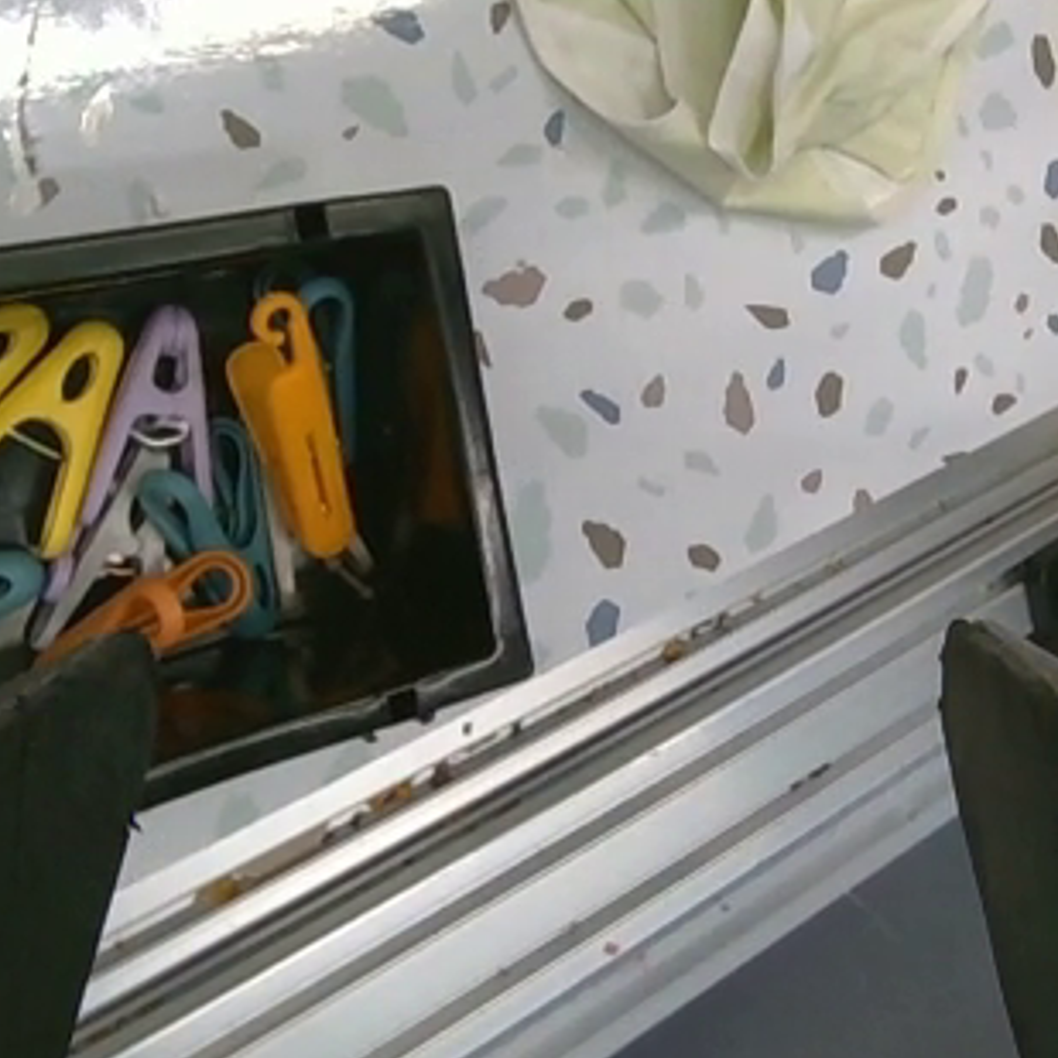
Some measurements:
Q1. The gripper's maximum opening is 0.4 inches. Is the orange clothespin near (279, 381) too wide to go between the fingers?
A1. yep

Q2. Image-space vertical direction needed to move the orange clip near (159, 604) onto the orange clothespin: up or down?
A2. up

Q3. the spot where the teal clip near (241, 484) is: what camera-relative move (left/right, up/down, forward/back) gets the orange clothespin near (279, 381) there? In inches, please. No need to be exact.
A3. 1 inch to the left; 1 inch down; 1 inch forward

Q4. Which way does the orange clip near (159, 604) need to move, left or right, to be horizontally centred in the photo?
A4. right

